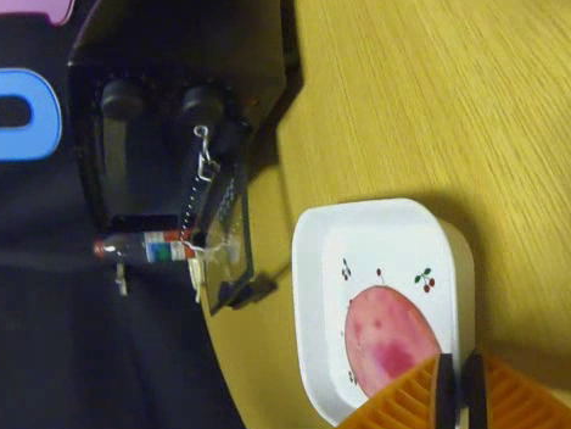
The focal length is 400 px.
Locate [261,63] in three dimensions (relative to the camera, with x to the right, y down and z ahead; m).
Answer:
(-0.027, -0.126, 0.287)

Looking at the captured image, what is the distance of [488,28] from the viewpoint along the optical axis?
0.464 ft

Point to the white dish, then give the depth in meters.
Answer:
[381,233], 0.200 meters

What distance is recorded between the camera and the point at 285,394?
1.441ft

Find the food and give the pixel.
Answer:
(390, 339)

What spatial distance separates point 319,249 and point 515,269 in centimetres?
13.5

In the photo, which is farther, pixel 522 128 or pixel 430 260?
pixel 430 260

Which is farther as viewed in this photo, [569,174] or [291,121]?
[291,121]

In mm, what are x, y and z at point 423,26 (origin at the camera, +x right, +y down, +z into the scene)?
(64, -115, 181)

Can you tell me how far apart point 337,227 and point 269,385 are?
14.35 inches

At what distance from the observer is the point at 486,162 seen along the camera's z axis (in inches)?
5.84

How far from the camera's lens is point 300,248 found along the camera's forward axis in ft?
0.833

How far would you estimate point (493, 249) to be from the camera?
14.7 cm

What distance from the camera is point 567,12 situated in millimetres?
105

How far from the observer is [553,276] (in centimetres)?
12.0

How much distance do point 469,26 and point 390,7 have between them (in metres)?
0.073

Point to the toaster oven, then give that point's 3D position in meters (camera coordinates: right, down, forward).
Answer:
(174, 74), at (-0.091, -0.110, 0.272)

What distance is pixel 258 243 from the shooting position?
0.427 metres

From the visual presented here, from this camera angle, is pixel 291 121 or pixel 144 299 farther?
pixel 144 299

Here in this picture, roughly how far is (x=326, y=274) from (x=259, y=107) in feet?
0.545
